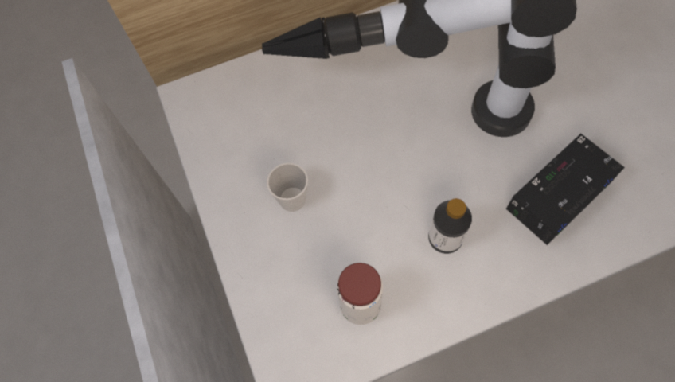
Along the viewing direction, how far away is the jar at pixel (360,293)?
roughly 84.9 cm

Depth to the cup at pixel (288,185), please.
roughly 107.1 cm

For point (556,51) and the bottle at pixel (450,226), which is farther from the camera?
point (556,51)

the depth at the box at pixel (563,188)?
roughly 99.2 cm

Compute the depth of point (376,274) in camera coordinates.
roughly 86.0 cm

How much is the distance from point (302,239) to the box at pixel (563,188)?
roughly 47.1 cm

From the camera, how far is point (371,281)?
roughly 85.6 cm

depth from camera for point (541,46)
roughly 89.9 cm

